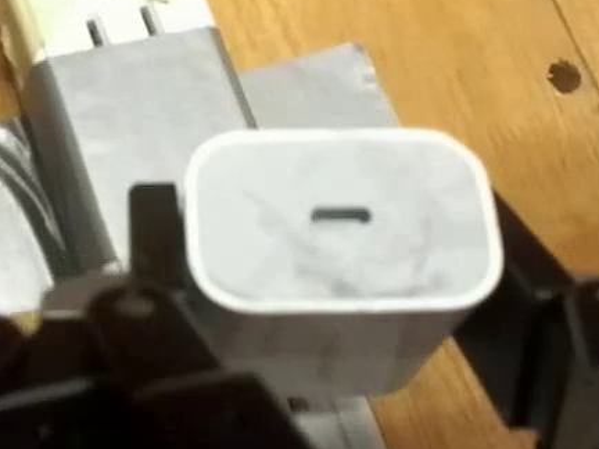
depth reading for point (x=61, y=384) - 11.5 cm
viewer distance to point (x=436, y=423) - 24.5 cm
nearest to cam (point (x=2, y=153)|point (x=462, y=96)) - point (x=2, y=153)
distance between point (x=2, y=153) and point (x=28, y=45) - 3.0 cm
